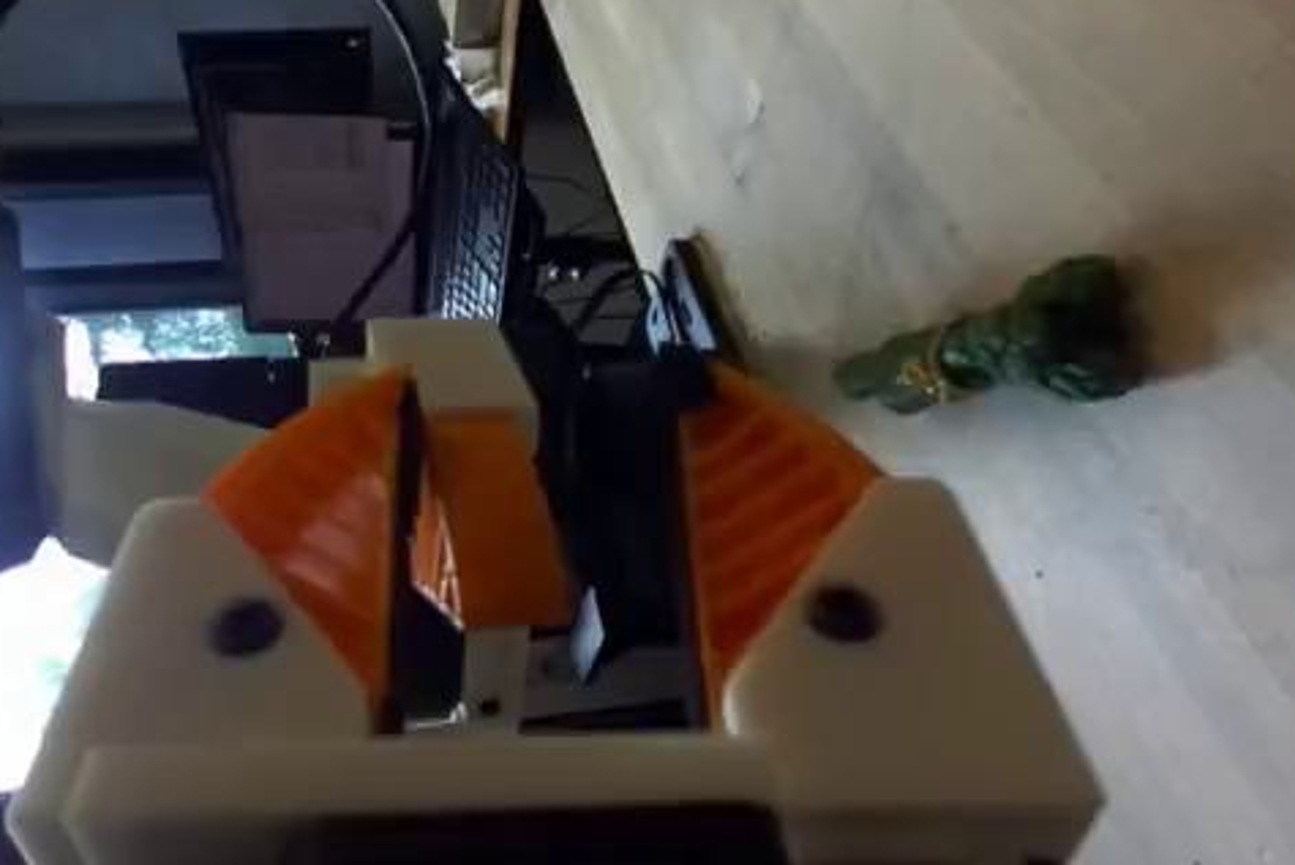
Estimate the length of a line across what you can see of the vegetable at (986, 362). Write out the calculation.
True size ~ 8.2 cm
Edge pixels: (871, 401), (1137, 312)
Size in the image = sqrt((1137 - 871)**2 + (401 - 312)**2) = 280 px
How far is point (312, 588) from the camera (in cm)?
12.5
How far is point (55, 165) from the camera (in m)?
3.236
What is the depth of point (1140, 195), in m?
0.239
